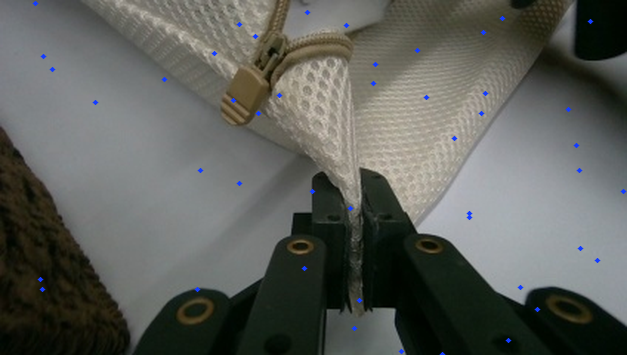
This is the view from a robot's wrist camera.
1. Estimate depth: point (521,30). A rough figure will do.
around 17 cm
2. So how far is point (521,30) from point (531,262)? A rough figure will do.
around 13 cm
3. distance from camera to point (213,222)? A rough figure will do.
around 12 cm
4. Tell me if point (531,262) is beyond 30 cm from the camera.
no
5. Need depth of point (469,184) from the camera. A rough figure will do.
around 13 cm
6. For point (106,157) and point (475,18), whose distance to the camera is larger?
point (475,18)
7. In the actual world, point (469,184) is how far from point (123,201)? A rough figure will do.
around 13 cm
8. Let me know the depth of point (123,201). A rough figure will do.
around 12 cm
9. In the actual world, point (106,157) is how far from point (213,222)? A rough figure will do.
around 5 cm
